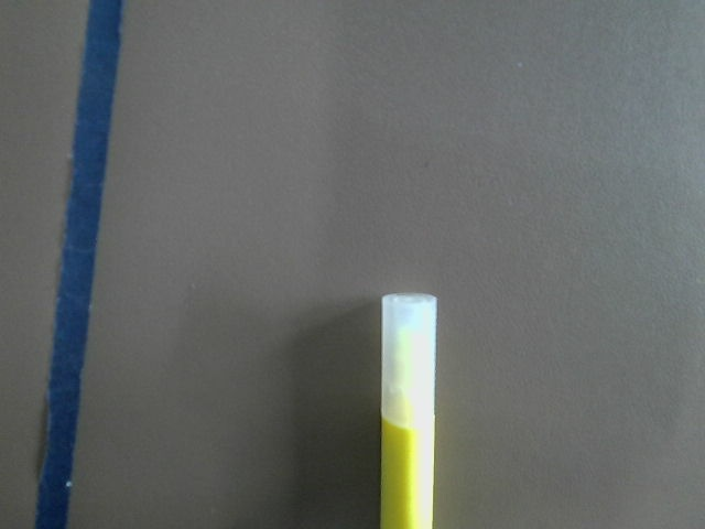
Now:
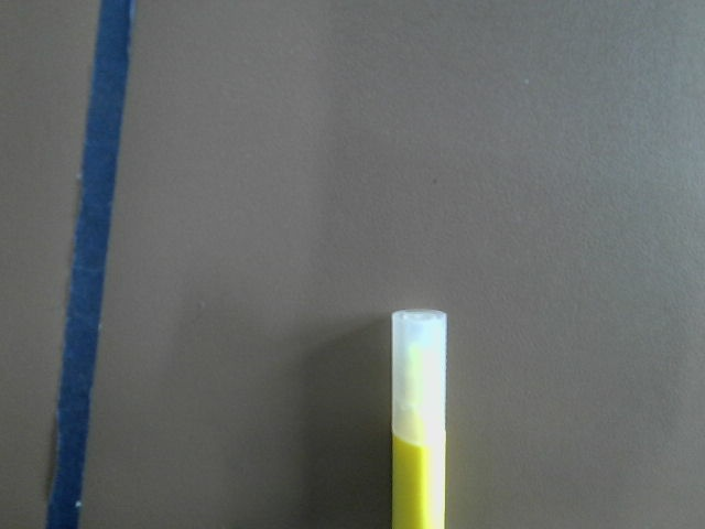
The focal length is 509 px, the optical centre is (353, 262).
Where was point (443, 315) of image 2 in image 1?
[433, 299]
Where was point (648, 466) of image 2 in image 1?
[637, 453]
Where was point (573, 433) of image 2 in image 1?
[563, 419]
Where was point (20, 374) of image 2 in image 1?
[11, 354]
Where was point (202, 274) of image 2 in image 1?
[192, 256]
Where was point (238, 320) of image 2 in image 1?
[228, 302]
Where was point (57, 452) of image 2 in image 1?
[48, 432]
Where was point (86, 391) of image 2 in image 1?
[77, 372]
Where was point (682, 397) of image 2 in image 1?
[672, 383]
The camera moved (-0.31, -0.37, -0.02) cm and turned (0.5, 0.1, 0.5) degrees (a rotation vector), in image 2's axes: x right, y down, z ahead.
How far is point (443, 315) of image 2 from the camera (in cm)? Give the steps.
Same point in image 1: (433, 299)
Lens distortion: small
Corrected for the turn = (433, 299) rotated by (-0.5, -0.1, -0.5) degrees = (432, 303)
Shift in y = 303 - 315 = -12 px
Pixels from centre = 303 - 262 = 41 px
Depth = (focal length * move down - pixels from centre * move ahead) / shift = (509 * (-0.37) - 41 * (-0.02)) / (-12) = (-188.33 - (-0.82)) / (-12) = -187.51 / (-12) = 15.6 cm
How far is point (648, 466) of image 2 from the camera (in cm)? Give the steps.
Same point in image 1: (637, 453)
Lens distortion: small
Corrected for the turn = (637, 453) rotated by (-0.5, -0.1, -0.5) degrees = (638, 455)
Shift in y = 455 - 466 = -11 px
Pixels from centre = 455 - 262 = 193 px
Depth = (focal length * move down - pixels from centre * move ahead) / shift = (509 * (-0.37) - 193 * (-0.02)) / (-11) = (-188.33 - (-3.86)) / (-11) = -184.47 / (-11) = 16.8 cm
